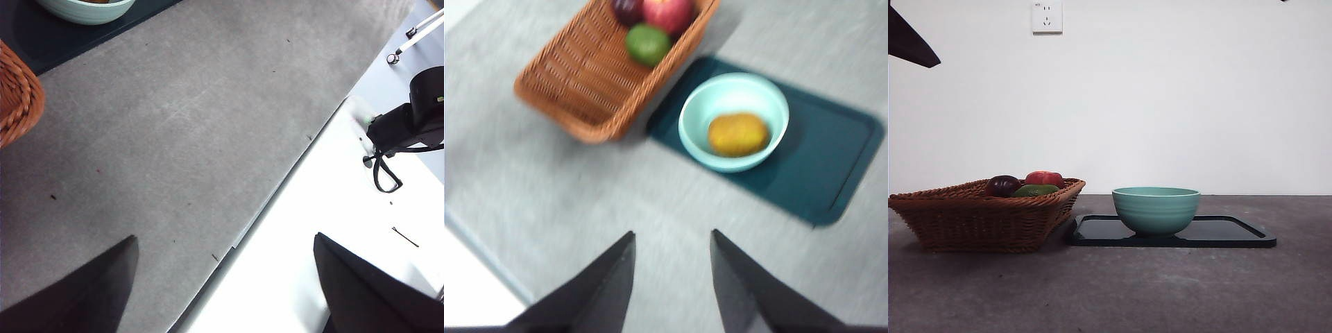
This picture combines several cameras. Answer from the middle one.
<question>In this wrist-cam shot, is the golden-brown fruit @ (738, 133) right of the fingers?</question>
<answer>yes</answer>
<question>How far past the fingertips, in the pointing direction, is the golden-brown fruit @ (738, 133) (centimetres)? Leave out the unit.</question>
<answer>24.1</answer>
